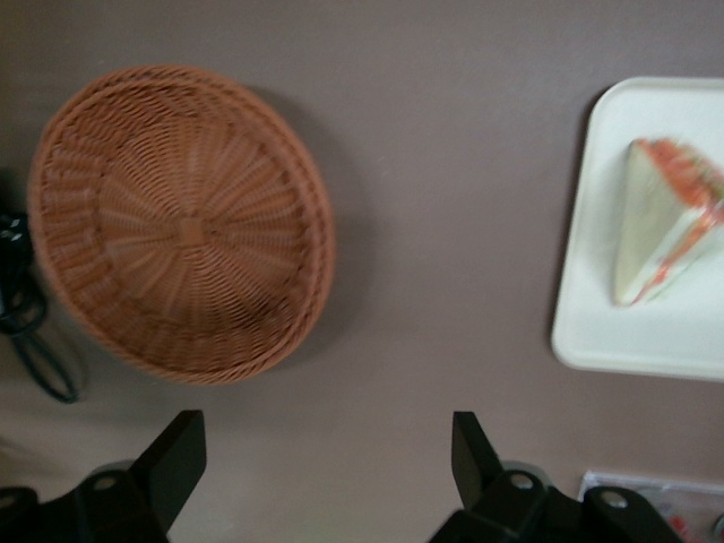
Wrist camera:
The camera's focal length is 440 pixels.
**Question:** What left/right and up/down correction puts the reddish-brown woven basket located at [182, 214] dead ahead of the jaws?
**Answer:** left 16.7 cm, up 6.9 cm

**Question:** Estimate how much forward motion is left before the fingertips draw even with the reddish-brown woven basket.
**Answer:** about 28.7 cm

